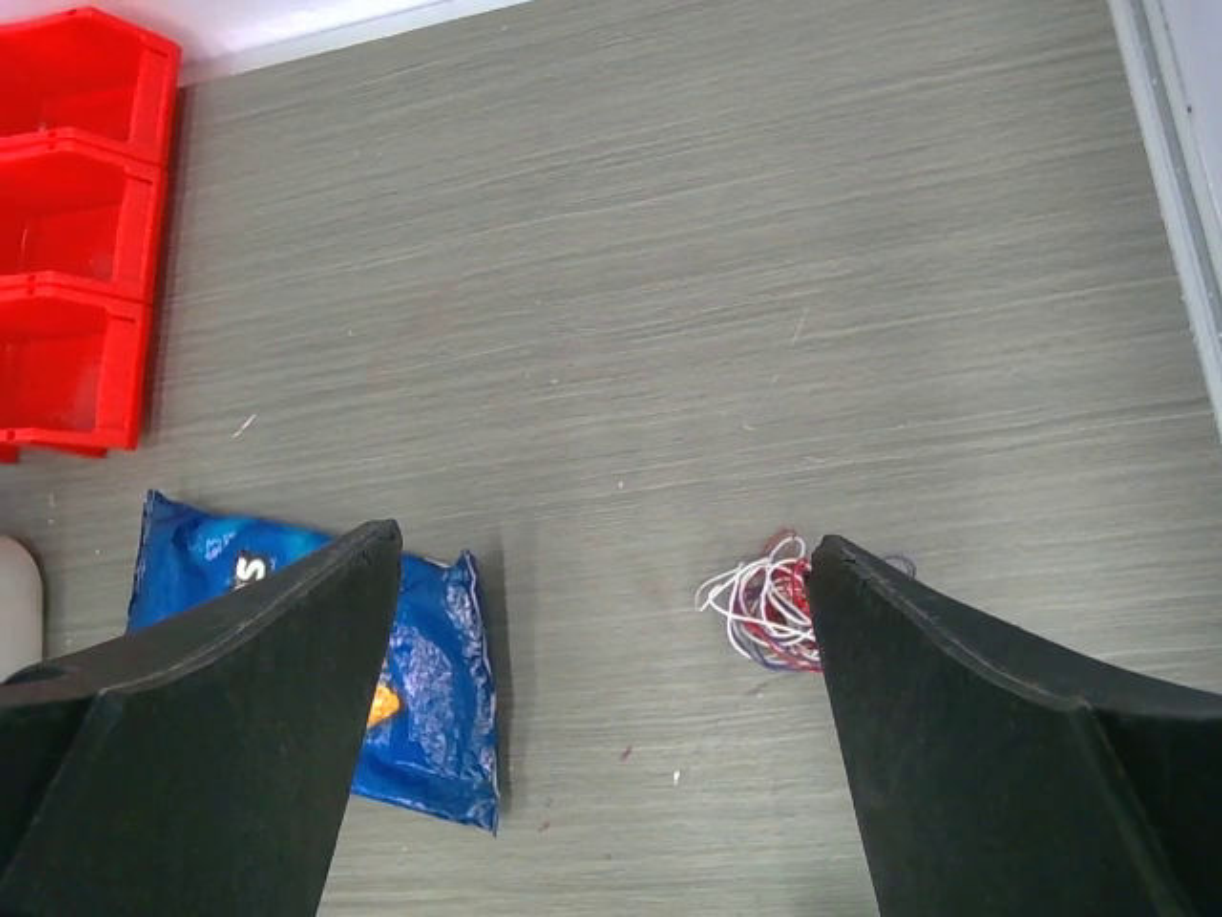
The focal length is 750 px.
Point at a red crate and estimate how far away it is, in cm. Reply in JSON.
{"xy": [73, 344], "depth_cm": 63.7}
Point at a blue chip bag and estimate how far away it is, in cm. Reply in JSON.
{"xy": [426, 759], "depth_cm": 49.1}
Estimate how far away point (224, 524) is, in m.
0.554
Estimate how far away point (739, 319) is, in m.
0.526
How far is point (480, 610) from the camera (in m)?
0.521
